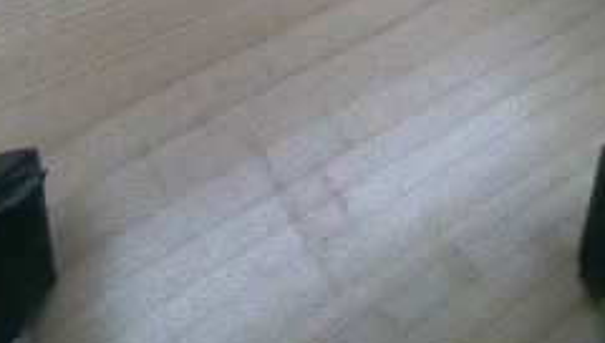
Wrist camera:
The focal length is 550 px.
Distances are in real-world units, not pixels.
What's the as-the-crow-flies distance from pixel (18, 296) to pixel (64, 160)? Answer in a sentence.
=> They're about 3.6 centimeters apart.
From the camera, how far is pixel (64, 160)? Tell me briefly.
=> Somewhere near 10.4 centimeters.
Which is the more faraway one, pixel (386, 18) or pixel (560, 336)? Answer in a sentence.
=> I think pixel (386, 18).
What distance separates pixel (147, 142) from pixel (334, 313)? Tell me briefly.
=> 4.8 centimeters
distance from camera to pixel (581, 137)? Tell me briefly.
=> 11.3 centimeters from the camera.
please estimate depth for pixel (147, 142)
Tell me briefly.
=> Estimated at 10.6 centimeters.
What's the distance to pixel (18, 296) from the camera position? Tell me briefly.
=> About 7.4 centimeters from the camera.
How far off is pixel (334, 313) from whoever took this picture? Tell me briefly.
=> Around 9.7 centimeters.
